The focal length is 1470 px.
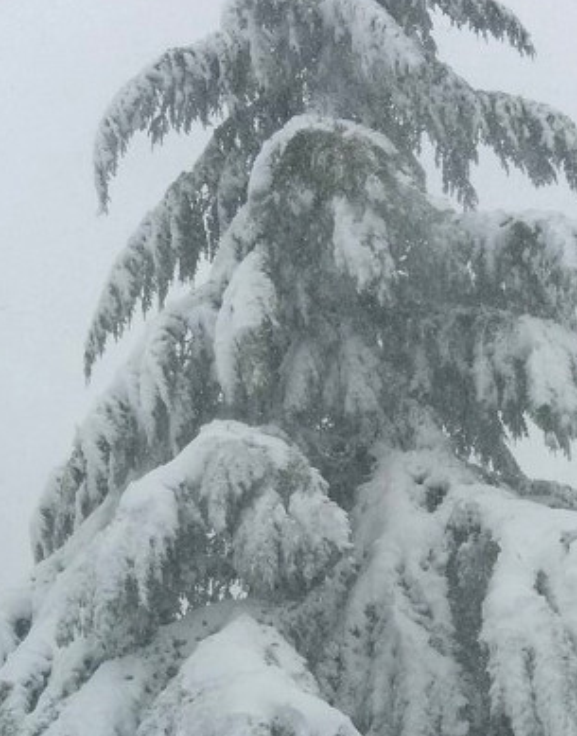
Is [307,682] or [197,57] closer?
[307,682]

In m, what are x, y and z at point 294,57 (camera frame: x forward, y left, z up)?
(12.56, -0.06, 2.56)

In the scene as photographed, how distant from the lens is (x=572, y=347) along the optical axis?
10.6 m

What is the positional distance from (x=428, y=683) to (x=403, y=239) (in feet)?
11.4

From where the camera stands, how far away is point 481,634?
8.57 meters

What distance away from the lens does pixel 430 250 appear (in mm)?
11297

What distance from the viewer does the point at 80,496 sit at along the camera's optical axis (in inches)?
437

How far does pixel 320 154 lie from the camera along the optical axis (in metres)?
10.5

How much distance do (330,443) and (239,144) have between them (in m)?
2.76

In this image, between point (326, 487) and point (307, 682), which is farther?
point (326, 487)

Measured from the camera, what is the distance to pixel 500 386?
1103 centimetres

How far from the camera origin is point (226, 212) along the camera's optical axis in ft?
40.7

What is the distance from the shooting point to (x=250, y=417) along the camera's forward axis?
11.0m

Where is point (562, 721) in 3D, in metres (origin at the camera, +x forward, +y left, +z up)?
(8.03, -1.53, -1.98)

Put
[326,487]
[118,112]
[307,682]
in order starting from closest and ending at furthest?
[307,682] < [326,487] < [118,112]

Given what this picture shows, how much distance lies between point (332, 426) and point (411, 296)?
1209 mm

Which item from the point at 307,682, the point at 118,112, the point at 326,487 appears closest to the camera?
the point at 307,682

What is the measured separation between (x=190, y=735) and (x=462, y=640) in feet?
8.05

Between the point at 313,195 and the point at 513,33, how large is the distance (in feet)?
9.78

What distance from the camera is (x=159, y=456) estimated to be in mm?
11283

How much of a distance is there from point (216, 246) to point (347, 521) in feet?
13.2

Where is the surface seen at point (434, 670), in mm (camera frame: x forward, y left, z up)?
(9113, -911, -1902)

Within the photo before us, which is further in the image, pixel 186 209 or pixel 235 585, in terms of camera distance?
pixel 186 209
